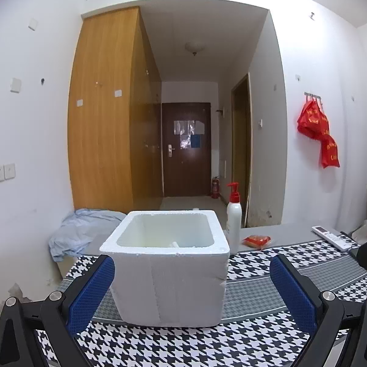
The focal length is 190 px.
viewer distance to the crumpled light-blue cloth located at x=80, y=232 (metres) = 1.167
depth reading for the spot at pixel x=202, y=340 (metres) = 0.224
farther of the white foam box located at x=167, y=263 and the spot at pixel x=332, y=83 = spot at pixel x=332, y=83
